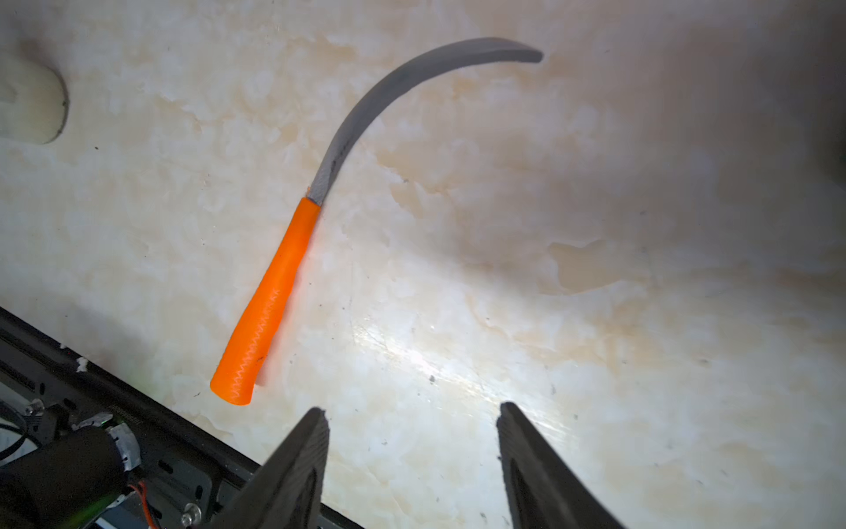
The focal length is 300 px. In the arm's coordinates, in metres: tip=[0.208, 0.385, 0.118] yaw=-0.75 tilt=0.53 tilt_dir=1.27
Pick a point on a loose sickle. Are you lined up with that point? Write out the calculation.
Loose sickle: pixel (270, 297)
Where the gripper would land: (454, 339)
Gap right in the image ~ -0.126 m
Gap up in the image ~ 0.024 m
Image right, in the arm's axes = (cos(yaw), sin(yaw)) = (cos(-0.75), sin(-0.75)) = (0.732, -0.682)
Image up, in the arm's axes = (-sin(yaw), cos(yaw)) = (0.682, 0.732)
Move = gap right * image right + gap up * image up = -0.126 * (0.732, -0.682) + 0.024 * (0.682, 0.732) = (-0.076, 0.104) m
Target = tip + move = (0.208, 0.385) + (-0.076, 0.104) = (0.132, 0.489) m
Distance to move = sqrt((-0.076)**2 + 0.104**2) = 0.129 m
Lined up (within 0.02 m)? 0.129 >= 0.02, so no
